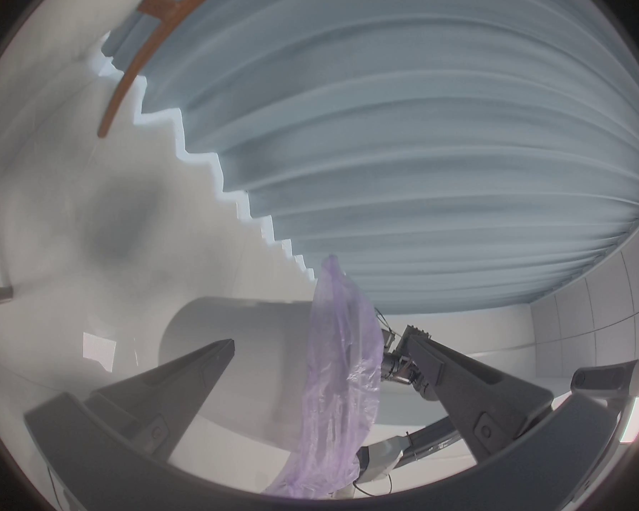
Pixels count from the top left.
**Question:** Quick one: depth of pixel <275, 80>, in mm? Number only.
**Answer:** 316

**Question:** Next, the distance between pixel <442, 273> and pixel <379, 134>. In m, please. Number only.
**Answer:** 1.06

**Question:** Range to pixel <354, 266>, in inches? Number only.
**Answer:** 46

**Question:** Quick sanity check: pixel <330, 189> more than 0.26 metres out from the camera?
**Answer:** yes

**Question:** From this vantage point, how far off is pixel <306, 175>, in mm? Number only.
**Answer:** 622

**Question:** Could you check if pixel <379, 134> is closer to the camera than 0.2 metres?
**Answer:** no

